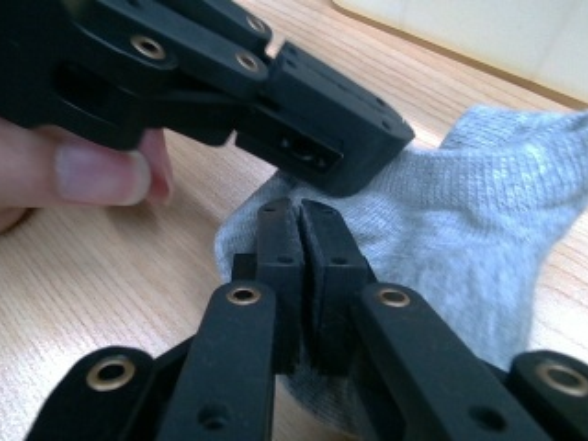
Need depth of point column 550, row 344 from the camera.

10.9 cm

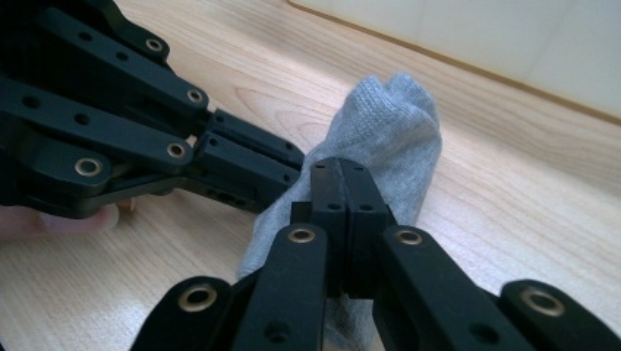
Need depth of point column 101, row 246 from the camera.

12.8 cm

